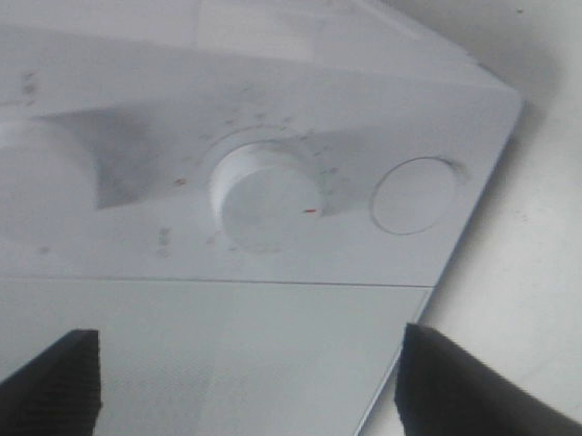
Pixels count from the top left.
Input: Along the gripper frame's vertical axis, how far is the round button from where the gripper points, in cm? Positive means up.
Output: 1.3
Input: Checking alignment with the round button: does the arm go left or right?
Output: right
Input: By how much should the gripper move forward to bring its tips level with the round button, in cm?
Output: 9.1
